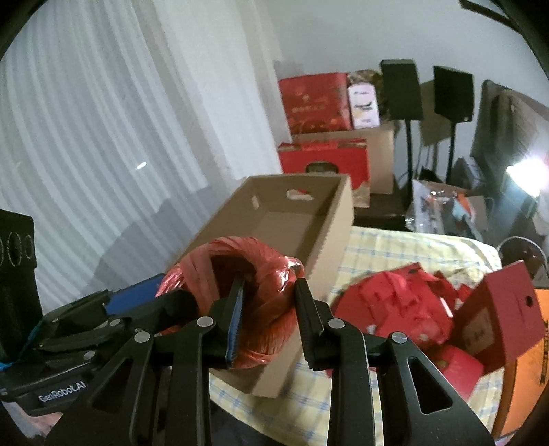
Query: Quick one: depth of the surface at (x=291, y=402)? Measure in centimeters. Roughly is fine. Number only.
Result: 21
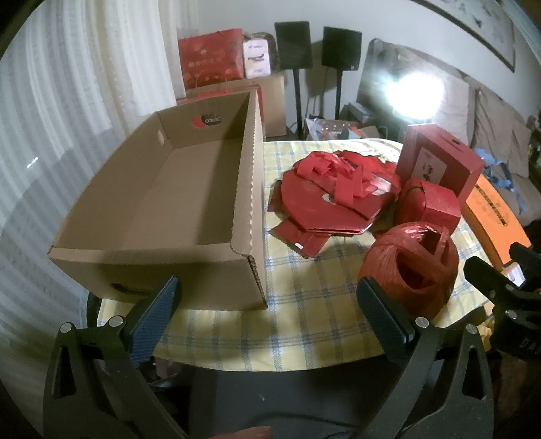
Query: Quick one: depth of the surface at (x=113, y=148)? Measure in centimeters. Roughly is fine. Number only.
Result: 36
